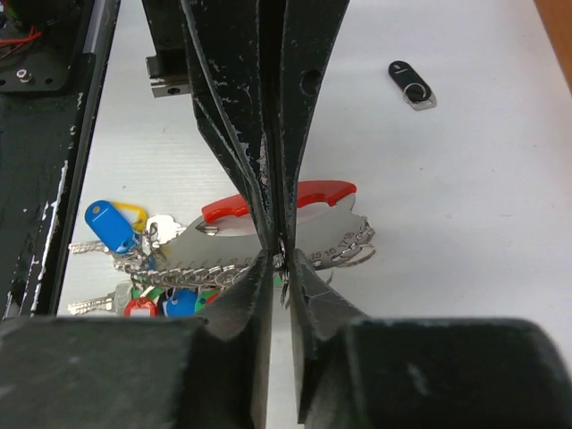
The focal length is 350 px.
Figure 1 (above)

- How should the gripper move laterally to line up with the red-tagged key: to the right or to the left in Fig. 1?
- Left.
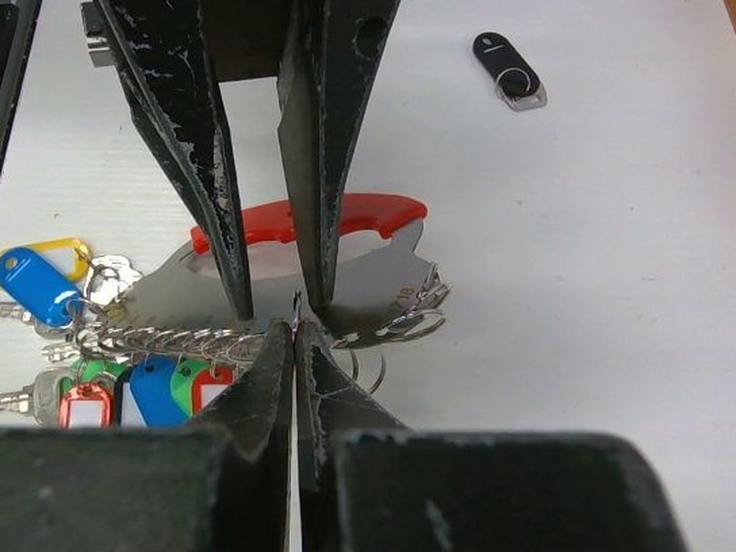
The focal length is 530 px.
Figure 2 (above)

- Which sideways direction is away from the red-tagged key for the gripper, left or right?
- Right.
